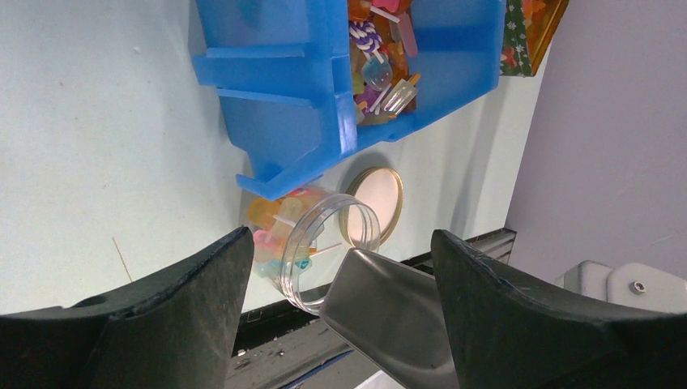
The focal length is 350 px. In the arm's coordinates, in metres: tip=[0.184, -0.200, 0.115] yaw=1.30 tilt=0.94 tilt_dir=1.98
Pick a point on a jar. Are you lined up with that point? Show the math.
Jar: pixel (301, 242)
Going straight down, the gripper lands at: (246, 195)
Gap right in the image ≈ 0.025 m
Gap up in the image ≈ -0.035 m
Image right, in the arm's axes = (cos(yaw), sin(yaw)) = (cos(1.30), sin(1.30)) = (0.267, 0.964)
Image up, in the arm's axes = (-sin(yaw), cos(yaw)) = (-0.964, 0.267)
Move = gap right × image right + gap up × image up = 0.025 × (0.267, 0.964) + (-0.035) × (-0.964, 0.267) = (0.040, 0.015) m
New position = tip + move = (0.184, -0.200) + (0.040, 0.015) = (0.224, -0.185) m
Length of the move = √(0.040² + 0.015²) = 0.043 m
Lined up (within 0.02 m)? 0.043 ≥ 0.02, so no
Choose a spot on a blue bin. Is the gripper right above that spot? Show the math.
Blue bin: pixel (275, 62)
Going straight down, the gripper lands at: (246, 195)
Gap right in the image ≈ -0.007 m, after correcting for the viewing angle (in raw pixels, the point is right of the landing spot)
Gap up in the image ≈ 0.070 m
Image right, in the arm's axes = (cos(yaw), sin(yaw)) = (cos(1.30), sin(1.30)) = (0.267, 0.964)
Image up, in the arm's axes = (-sin(yaw), cos(yaw)) = (-0.964, 0.267)
Move = gap right × image right + gap up × image up = -0.007 × (0.267, 0.964) + 0.070 × (-0.964, 0.267) = (-0.069, 0.012) m
New position = tip + move = (0.184, -0.200) + (-0.069, 0.012) = (0.115, -0.188) m
Length of the move = √((-0.069)² + 0.012²) = 0.070 m
Lined up (within 0.02 m)? 0.070 ≥ 0.02, so no
